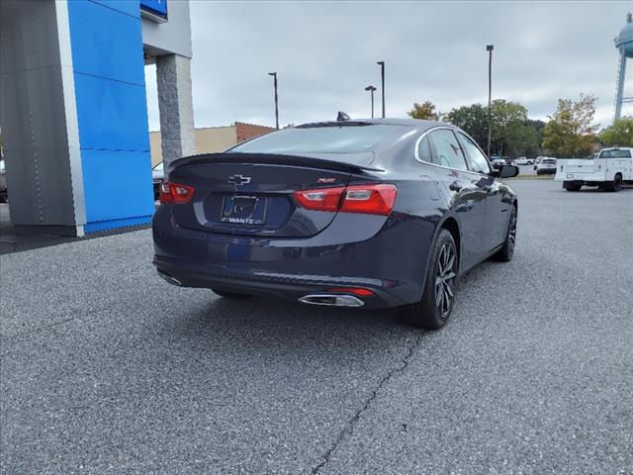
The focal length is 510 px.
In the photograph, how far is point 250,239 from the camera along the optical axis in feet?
10.2

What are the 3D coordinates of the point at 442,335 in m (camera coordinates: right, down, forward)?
(0.89, 0.70, 3.64)

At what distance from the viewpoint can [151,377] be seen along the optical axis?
3.01 meters

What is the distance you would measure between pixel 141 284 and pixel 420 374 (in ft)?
10.8

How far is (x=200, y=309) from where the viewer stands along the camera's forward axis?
431 centimetres

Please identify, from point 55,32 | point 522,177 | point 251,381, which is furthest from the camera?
point 522,177

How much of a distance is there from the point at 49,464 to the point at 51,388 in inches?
31.8

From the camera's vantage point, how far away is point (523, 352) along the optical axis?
329 centimetres

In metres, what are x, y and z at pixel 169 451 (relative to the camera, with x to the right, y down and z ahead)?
(-0.64, 0.94, 2.25)

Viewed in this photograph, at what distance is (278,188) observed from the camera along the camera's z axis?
121 inches

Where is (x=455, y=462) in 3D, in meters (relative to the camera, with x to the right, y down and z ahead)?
(0.58, 0.93, 2.13)

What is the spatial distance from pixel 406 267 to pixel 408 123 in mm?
1456

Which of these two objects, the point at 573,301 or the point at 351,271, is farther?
the point at 573,301

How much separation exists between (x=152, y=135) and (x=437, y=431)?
4109cm

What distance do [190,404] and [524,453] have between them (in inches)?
63.8

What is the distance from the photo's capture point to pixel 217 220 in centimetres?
328

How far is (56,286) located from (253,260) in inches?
125

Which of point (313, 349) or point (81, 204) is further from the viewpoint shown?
point (81, 204)

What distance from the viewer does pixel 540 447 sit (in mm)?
2227

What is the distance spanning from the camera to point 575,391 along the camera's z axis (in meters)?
2.75

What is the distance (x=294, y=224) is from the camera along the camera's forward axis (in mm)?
3020

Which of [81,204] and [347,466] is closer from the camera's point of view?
[347,466]

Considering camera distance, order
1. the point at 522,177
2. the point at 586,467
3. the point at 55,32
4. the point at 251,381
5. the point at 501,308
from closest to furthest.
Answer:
the point at 586,467 < the point at 251,381 < the point at 501,308 < the point at 55,32 < the point at 522,177
